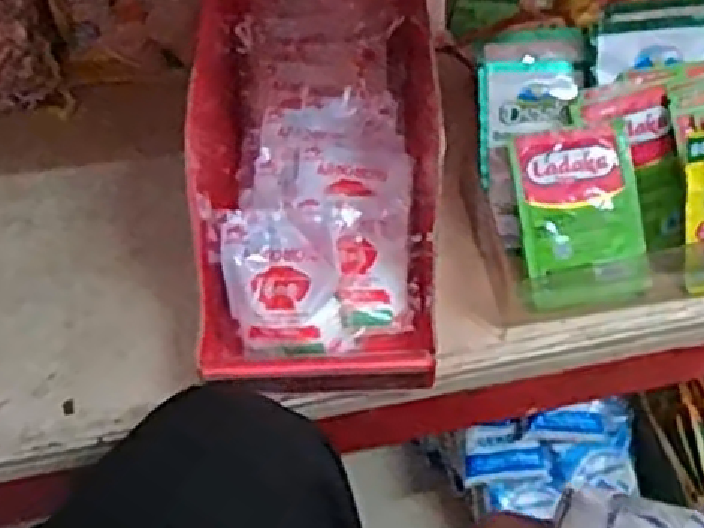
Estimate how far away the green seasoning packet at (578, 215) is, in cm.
48.9
